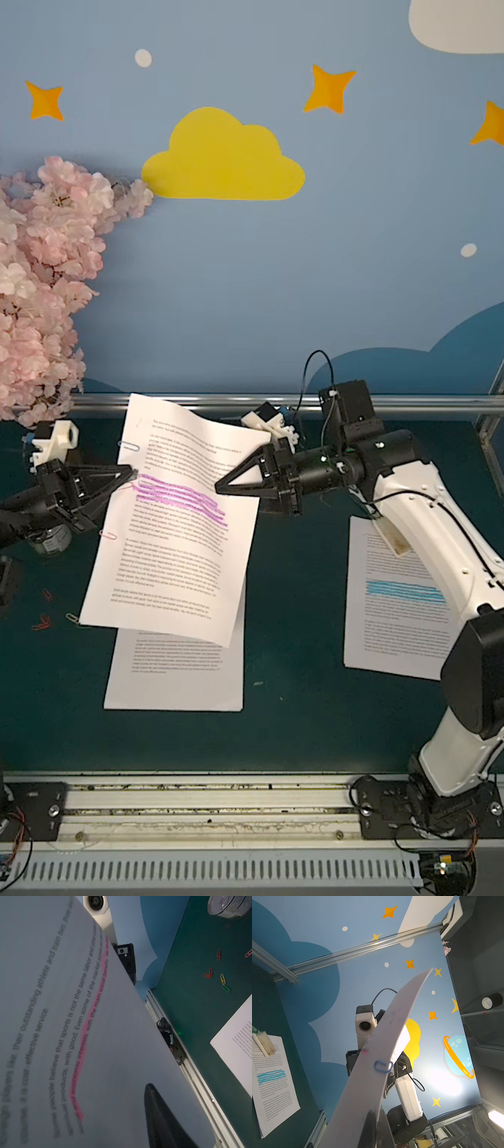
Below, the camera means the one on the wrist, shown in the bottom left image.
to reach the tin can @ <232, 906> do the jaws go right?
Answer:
Yes.
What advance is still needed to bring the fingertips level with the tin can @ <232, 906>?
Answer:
Approximately 324 mm.
